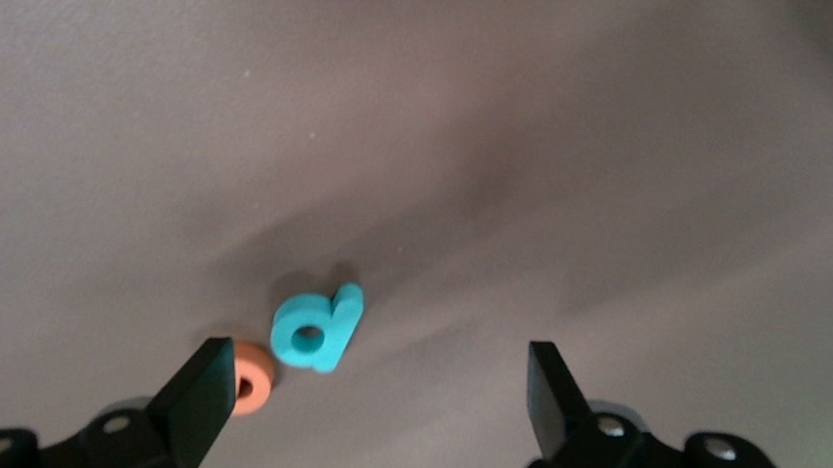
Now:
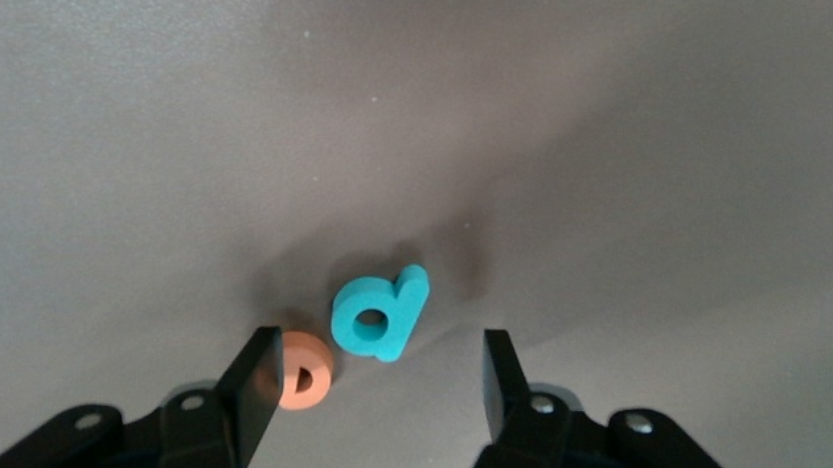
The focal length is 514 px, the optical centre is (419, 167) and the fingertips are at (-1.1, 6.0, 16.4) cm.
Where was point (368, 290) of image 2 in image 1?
[306, 307]
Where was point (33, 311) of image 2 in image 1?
out of view
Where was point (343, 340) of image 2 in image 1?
[281, 352]
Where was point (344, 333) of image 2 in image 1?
[283, 347]
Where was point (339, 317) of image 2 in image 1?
[278, 332]
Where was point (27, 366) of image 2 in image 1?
out of view
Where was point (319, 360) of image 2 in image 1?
[260, 370]
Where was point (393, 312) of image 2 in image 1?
[329, 328]
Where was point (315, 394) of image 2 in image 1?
[256, 401]
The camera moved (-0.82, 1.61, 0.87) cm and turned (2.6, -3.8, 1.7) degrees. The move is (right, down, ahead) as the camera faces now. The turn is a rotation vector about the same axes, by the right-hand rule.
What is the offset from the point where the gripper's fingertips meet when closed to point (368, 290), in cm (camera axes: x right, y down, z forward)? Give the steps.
Same point in image 1: (306, 307)
Lens distortion: small
Without the rotation = (306, 307) rotated by (-2.6, 3.8, -1.7) degrees = (345, 333)
Shift in y = 333 - 290 = 43 px
Pixels from centre = 333 - 167 = 166 px
Depth = (focal length × move down - pixels from centre × move ahead) / shift = (514 × 1.61 - 166 × 0.87) / 43 = (827.54 - 144.42) / 43 = 683.12 / 43 = 15.9 cm
Right of the camera = (x - centre x) × depth / focal length = (368 - 419) × 15.9 / 514 = -1.6 cm
Down from the camera = (y - centre y) × depth / focal length = (290 - 167) × 15.9 / 514 = 3.8 cm
Offset = (right, down, depth) - fingertips = (-1.6, 3.8, 15.9) - (-1.1, 6.0, 16.4) = (-0.5, -2.2, -0.5) cm
Is that point where the fingertips would close? no
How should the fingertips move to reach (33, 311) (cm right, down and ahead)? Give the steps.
Same point in image 1: out of view, so can't triangulate
Depth ≈ 15.6 cm
Right of the camera ≈ -11.9 cm
Down from the camera ≈ 4.4 cm
Offset = (right, down, depth) - fingertips = (-11.9, 4.4, 15.6) - (-1.1, 6.0, 16.4) = (-10.8, -1.6, -0.8) cm
Is that point where the fingertips would close? no
